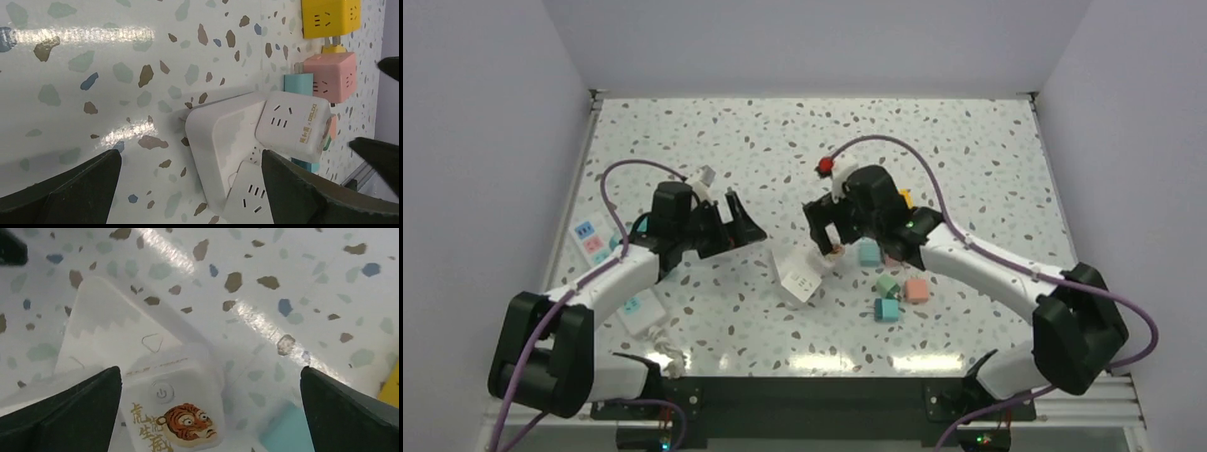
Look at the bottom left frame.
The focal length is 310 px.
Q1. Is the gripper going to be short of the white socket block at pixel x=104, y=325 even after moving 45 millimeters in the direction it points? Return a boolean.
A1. True

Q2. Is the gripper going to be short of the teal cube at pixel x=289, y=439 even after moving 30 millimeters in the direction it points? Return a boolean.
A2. False

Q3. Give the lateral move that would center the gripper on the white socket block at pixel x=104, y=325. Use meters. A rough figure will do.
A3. left: 0.08

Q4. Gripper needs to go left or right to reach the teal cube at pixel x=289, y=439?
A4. right

